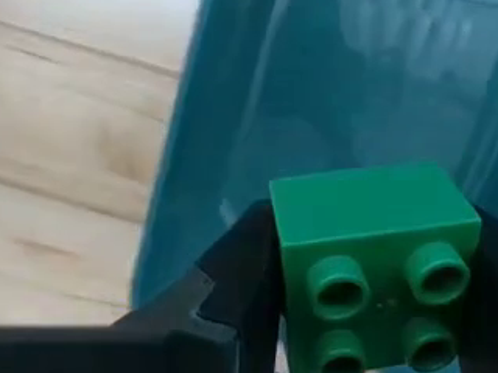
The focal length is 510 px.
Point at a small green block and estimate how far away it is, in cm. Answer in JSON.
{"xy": [377, 269], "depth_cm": 8.3}
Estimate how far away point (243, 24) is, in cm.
20.9
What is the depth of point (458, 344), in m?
0.081
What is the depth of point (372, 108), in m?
0.223
